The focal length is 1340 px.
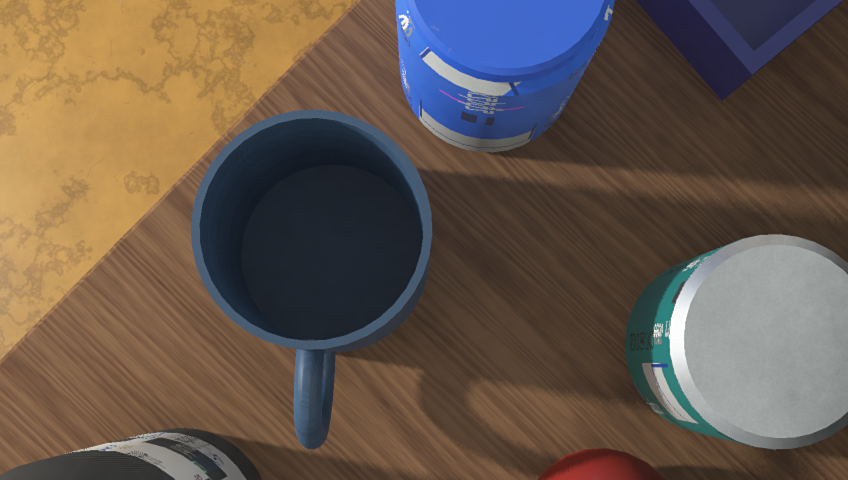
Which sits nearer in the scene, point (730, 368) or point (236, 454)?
point (730, 368)

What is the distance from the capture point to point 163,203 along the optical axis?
57.3 centimetres

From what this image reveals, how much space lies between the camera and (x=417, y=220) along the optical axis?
0.55 metres

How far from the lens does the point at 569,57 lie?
43.5 centimetres

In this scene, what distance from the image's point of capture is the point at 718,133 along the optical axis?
57.6 cm

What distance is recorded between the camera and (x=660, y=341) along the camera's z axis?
480mm

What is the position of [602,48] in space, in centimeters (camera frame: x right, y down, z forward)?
(7.7, -8.3, 58.0)

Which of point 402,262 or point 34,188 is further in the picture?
point 34,188

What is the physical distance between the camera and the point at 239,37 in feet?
4.45

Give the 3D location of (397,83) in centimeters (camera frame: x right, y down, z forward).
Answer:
(-1.1, -6.7, 57.8)

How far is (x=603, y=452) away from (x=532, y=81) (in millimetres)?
161

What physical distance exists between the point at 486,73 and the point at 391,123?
147 mm

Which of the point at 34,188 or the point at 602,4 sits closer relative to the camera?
the point at 602,4

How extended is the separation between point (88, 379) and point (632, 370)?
228mm

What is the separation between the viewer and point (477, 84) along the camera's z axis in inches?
17.67

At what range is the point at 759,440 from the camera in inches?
17.98

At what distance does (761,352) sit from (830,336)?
0.02m
